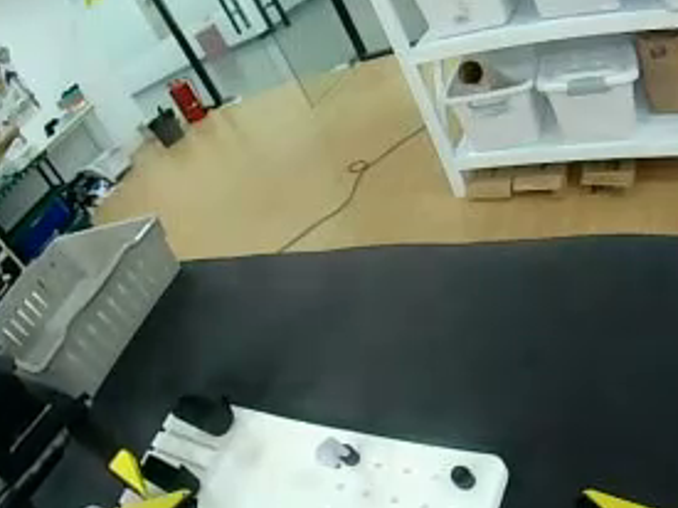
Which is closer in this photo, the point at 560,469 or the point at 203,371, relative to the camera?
the point at 560,469

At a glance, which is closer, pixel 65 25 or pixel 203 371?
pixel 203 371

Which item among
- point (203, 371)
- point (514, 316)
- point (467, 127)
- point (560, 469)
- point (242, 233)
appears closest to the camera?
point (560, 469)

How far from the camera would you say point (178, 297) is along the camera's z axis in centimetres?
59.9

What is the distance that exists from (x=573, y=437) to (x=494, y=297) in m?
0.134

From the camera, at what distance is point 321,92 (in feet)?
11.177

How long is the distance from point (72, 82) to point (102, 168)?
903 mm

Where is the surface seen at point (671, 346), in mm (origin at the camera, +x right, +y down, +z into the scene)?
(202, 52, 268)

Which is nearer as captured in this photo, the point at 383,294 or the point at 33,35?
the point at 383,294

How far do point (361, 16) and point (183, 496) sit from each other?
3.746 m

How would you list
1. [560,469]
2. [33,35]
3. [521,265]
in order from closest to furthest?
[560,469]
[521,265]
[33,35]

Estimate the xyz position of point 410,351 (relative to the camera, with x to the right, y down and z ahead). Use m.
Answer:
(0.051, 0.070, 0.369)

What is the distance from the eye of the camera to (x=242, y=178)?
2.872 m

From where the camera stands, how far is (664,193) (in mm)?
1383

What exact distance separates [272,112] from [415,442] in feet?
11.393

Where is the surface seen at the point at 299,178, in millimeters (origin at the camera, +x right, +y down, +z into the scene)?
(-195, -367, 2531)

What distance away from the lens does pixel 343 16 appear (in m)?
3.418

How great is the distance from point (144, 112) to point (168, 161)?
1.210 metres

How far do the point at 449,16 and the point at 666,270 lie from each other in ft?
4.281

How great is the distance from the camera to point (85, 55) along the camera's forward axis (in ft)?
13.627

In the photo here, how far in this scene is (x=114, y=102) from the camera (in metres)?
4.442

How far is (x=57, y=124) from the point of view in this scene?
392.9 centimetres

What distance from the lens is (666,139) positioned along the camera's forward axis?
1329 millimetres
